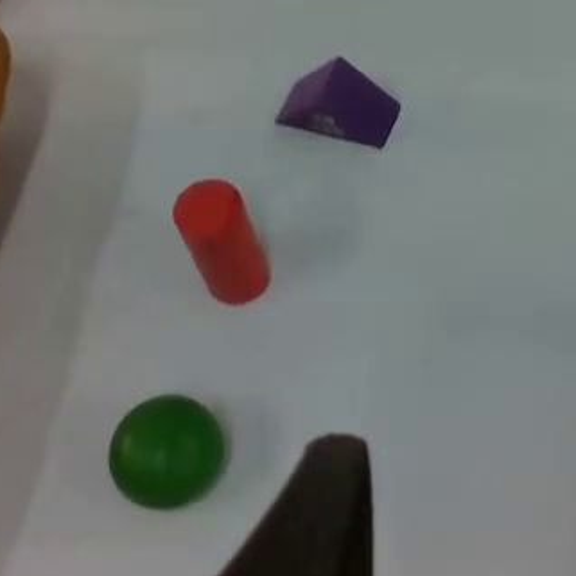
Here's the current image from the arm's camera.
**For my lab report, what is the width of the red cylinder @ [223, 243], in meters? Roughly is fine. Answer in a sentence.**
The estimated width of the red cylinder @ [223, 243] is 0.03 meters.

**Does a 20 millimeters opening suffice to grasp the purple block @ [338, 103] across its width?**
No.

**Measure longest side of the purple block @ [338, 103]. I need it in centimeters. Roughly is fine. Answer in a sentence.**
The actual length of the purple block @ [338, 103] is close to 6 centimeters.

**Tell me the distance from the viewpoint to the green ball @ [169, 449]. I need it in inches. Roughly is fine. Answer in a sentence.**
Looking through the camera, the green ball @ [169, 449] is about 17 inches away.

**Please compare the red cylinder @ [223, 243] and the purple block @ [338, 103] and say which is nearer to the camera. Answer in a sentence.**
Of the red cylinder @ [223, 243] and the purple block @ [338, 103], the shallower in depth is the red cylinder.

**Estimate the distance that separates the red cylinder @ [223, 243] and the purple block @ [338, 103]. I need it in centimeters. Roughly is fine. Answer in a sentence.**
The actual distance between the red cylinder @ [223, 243] and the purple block @ [338, 103] is close to 11 centimeters.

